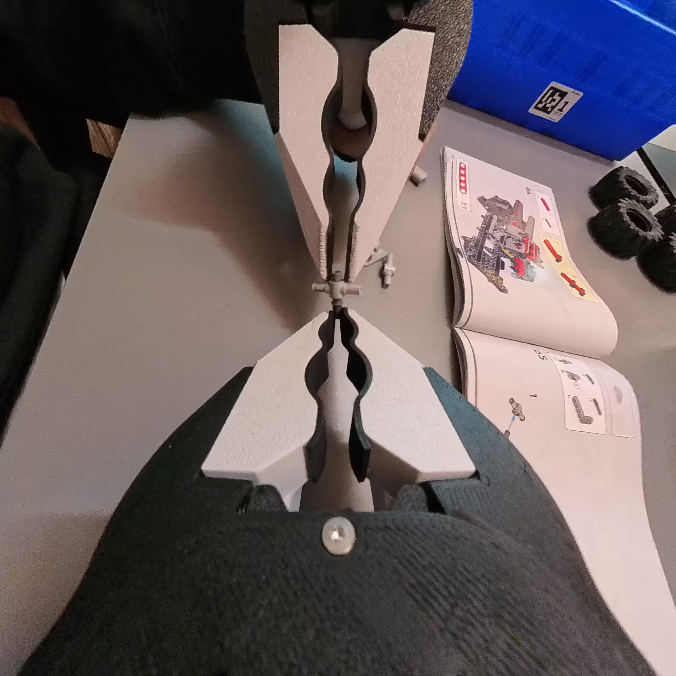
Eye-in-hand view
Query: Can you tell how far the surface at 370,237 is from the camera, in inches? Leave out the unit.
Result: 5
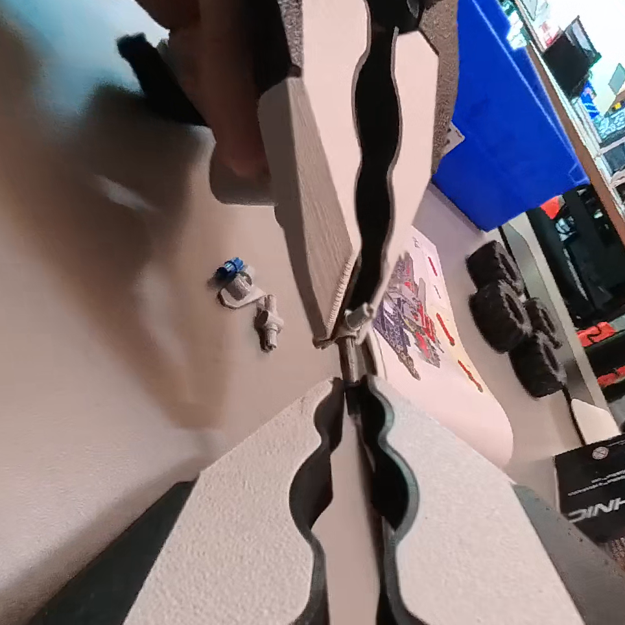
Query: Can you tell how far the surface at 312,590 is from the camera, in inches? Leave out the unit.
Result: 3
